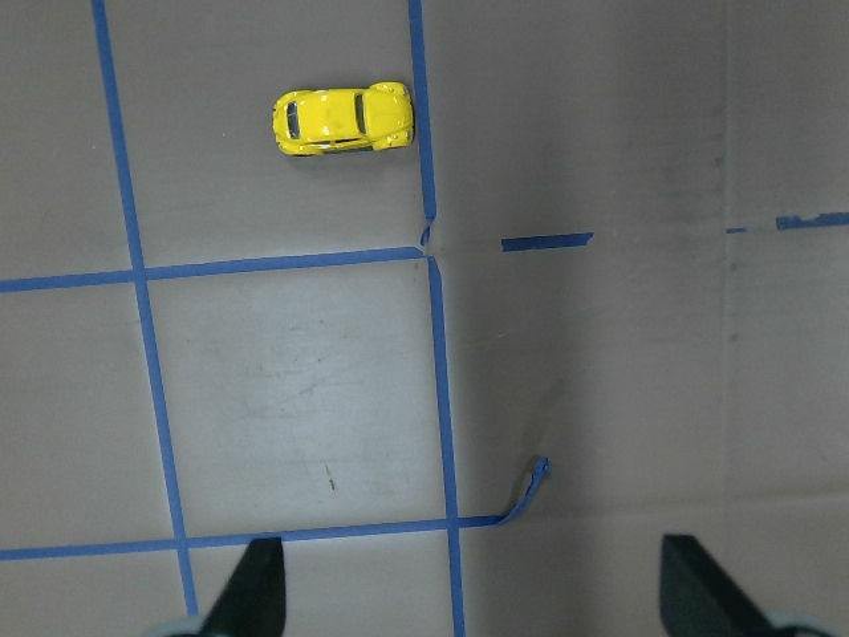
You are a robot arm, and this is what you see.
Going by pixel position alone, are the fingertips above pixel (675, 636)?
Yes.
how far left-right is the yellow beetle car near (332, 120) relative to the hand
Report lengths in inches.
Left by 3.2 inches.
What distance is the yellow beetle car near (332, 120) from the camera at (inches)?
17.6 inches.
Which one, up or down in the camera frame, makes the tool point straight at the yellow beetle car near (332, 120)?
Up.
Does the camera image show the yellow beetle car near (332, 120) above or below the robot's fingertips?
Above.
